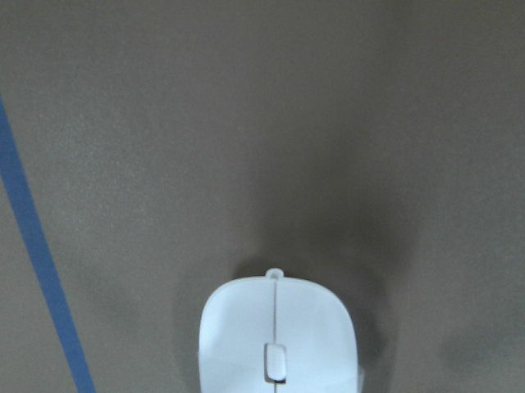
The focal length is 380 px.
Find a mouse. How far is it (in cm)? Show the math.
Pixel: (276, 333)
Edges: (199, 330), (353, 330)
Size in the image = 353 - 199 = 154 px
Real size ≈ 5.6 cm
Distance from the camera = focal length × real size / size in the image = 380 × 5.6 / 154 = 13.8 cm
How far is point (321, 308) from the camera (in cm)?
13.0
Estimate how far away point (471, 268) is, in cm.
13.3
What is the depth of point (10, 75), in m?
0.123
